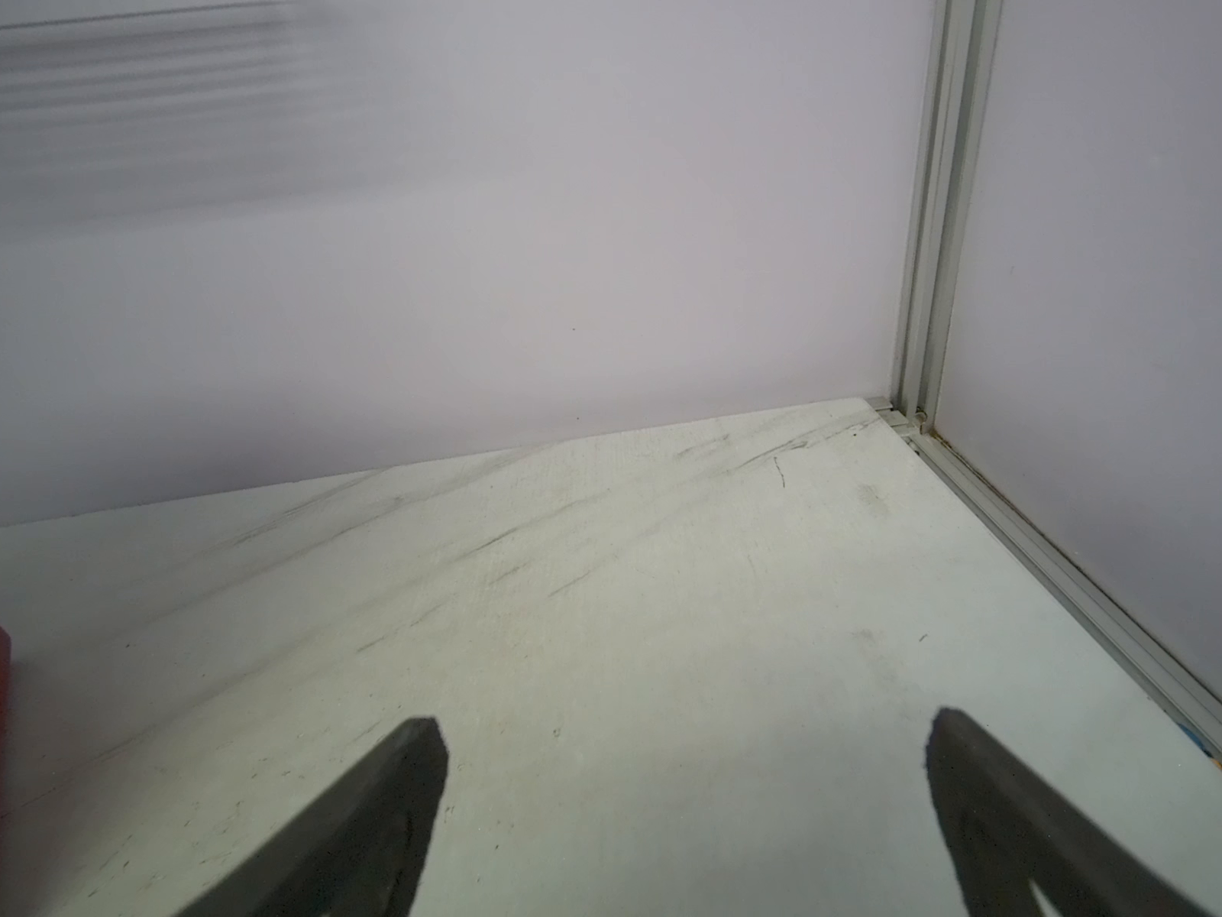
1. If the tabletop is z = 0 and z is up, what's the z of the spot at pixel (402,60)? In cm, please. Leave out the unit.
26.1
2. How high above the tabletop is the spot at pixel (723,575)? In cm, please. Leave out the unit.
0.0
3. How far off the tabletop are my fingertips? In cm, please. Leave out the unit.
12.6
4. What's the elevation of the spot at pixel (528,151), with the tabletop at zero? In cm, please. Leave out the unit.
20.5
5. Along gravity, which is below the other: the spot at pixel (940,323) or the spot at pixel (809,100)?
spot at pixel (940,323)
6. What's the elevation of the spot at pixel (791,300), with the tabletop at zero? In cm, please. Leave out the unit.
8.0
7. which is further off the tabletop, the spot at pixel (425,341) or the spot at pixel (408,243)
spot at pixel (408,243)
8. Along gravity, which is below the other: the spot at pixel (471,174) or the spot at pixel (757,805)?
spot at pixel (757,805)
